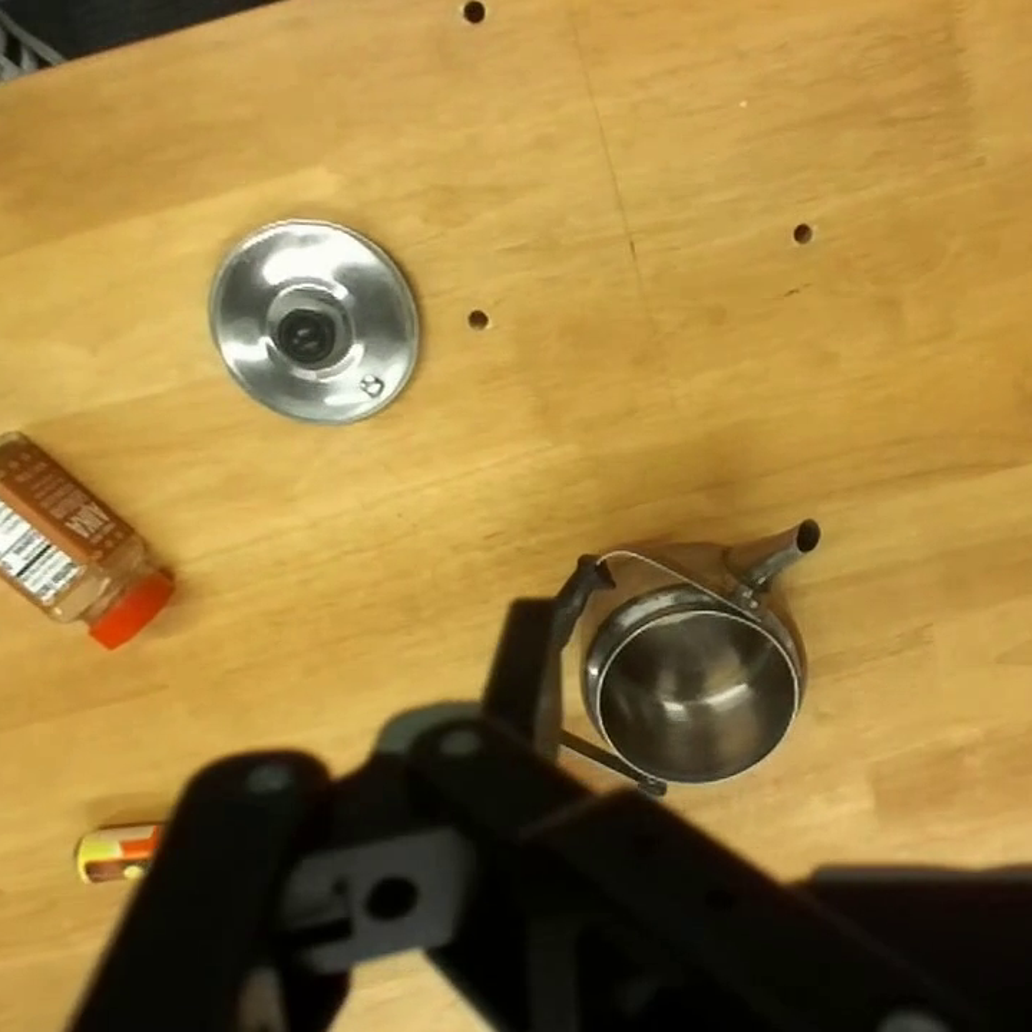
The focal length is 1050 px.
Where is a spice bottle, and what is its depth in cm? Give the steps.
Location: (43, 538)
Edges: (13, 588), (91, 491)
Size in the image = √((91 - 13)² + (588 - 491)²) = 124 px
Physical size ≈ 5.6 cm
Depth = focal length · physical size / size in the image = 1050 · 5.6 / 124 = 47.4 cm
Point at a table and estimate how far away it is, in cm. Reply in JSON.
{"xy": [959, 373], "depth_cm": 52.7}
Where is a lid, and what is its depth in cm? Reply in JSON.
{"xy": [314, 323], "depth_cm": 47.1}
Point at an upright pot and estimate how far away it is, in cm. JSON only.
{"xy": [695, 693], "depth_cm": 54.5}
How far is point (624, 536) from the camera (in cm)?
54.9
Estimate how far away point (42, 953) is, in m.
0.63
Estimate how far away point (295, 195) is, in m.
0.48
